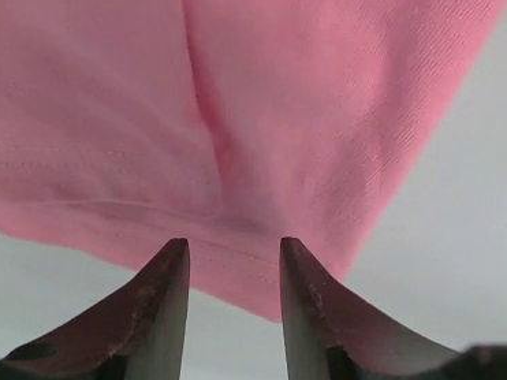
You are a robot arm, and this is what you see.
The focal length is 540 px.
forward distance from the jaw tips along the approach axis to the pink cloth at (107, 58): 0.016 metres
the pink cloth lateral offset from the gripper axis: 0.027 metres left
